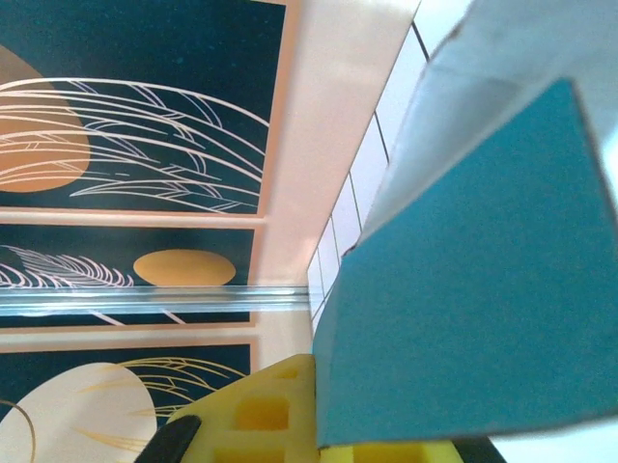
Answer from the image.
Query: i need the depth for the surface at x=28, y=287
Result: It's roughly 0.696m from the lens.
Query: Tell which is farther away: the surface at x=259, y=49 or the surface at x=234, y=355.
Result: The surface at x=234, y=355 is further.
Query: Which lies at the greater depth: the surface at x=104, y=16 or the surface at x=27, y=432?
Result: The surface at x=27, y=432 is more distant.
Query: In this image, which is closer: the surface at x=245, y=343 or the surface at x=381, y=149?
Result: The surface at x=381, y=149 is nearer.
